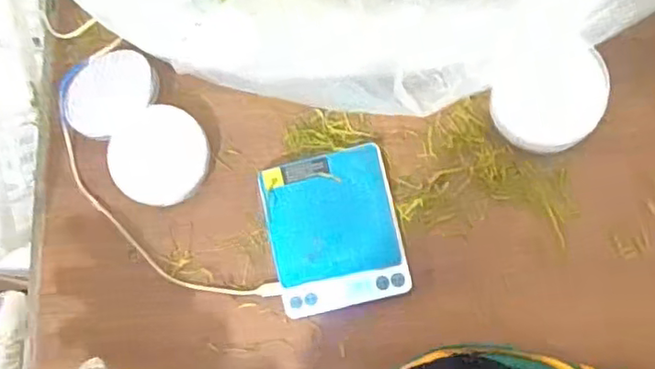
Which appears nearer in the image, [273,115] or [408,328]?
[408,328]

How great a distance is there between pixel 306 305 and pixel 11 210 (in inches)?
10.65

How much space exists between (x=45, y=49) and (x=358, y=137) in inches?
12.27

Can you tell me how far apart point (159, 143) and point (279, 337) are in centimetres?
19.5

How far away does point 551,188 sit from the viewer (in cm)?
50.0

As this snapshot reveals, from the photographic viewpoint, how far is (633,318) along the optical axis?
48.4 centimetres

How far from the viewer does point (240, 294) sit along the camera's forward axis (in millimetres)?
516

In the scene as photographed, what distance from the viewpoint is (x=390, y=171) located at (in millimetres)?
517

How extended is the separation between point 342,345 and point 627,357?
229 millimetres

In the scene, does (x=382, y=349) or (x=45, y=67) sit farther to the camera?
(x=45, y=67)

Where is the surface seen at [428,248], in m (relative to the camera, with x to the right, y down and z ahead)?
(0.083, 0.053, 0.496)

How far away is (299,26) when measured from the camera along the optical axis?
499 mm

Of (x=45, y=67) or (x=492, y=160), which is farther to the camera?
(x=45, y=67)

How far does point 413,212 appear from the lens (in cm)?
50.5

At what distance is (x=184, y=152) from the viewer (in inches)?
20.99

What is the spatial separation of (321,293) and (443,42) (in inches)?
8.71

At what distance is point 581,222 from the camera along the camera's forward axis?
1.621 ft

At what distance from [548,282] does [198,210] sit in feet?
0.983

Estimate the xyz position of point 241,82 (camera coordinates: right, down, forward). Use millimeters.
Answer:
(-70, -83, 515)

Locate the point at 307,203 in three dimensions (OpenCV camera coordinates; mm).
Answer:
(-16, 17, 506)

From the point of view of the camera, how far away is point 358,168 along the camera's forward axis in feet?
1.654
